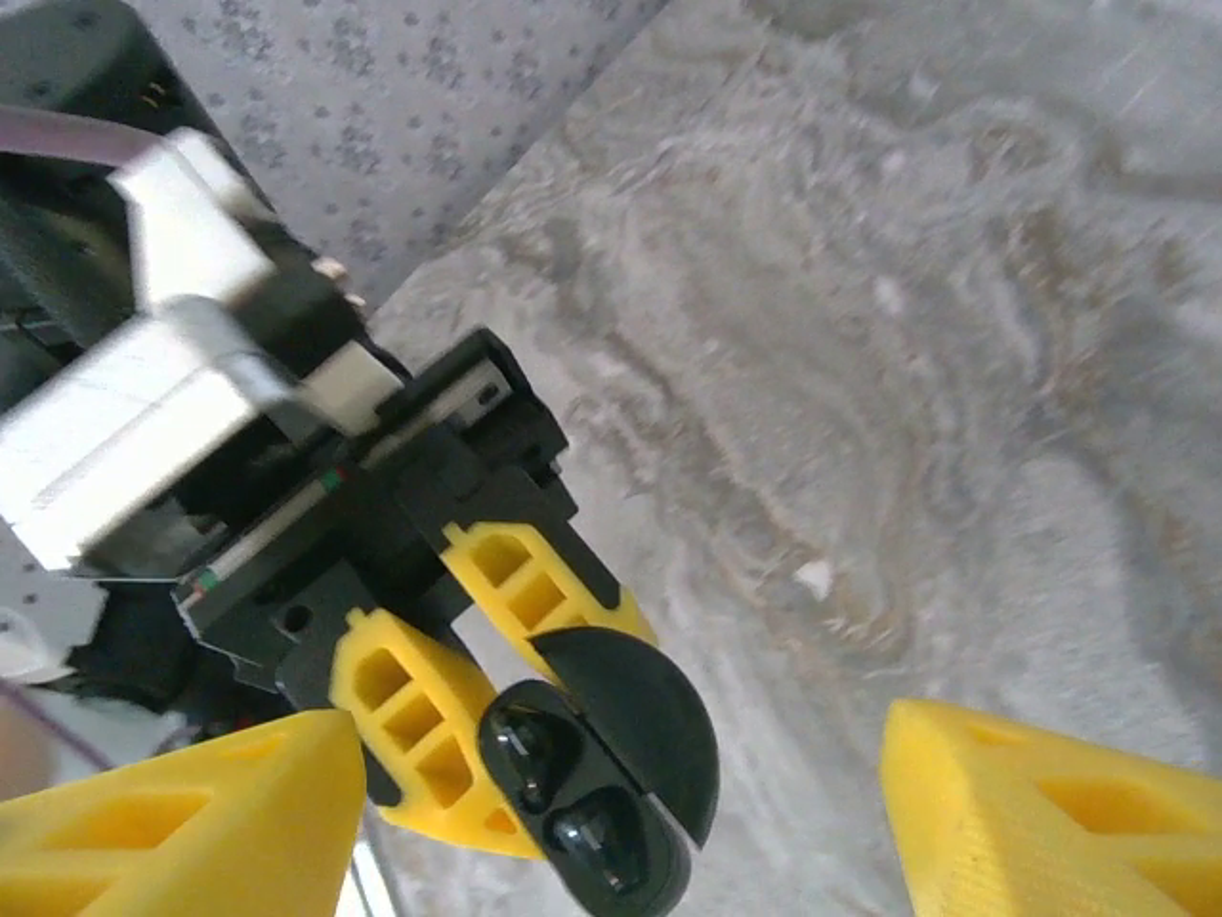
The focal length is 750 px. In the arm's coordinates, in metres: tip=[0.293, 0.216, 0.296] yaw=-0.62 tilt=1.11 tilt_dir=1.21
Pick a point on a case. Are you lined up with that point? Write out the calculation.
Case: pixel (638, 870)
Where the gripper would land if lowered vertically: (723, 788)
Offset right in the image ≈ -0.019 m
Offset up in the image ≈ -0.010 m
Image right, in the arm's axes = (cos(yaw), sin(yaw)) = (cos(-0.62), sin(-0.62)) = (0.814, -0.581)
Image up, in the arm's axes = (-sin(yaw), cos(yaw)) = (0.581, 0.814)
Move = offset right · image right + offset up · image up = -0.019 · (0.814, -0.581) + (-0.010) · (0.581, 0.814) = (-0.021, 0.003) m
Target = tip + move = (0.293, 0.216) + (-0.021, 0.003) = (0.272, 0.219) m
Length of the move = √((-0.021)² + 0.003²) = 0.021 m
Lined up (within 0.02 m)? 0.021 ≥ 0.02, so no
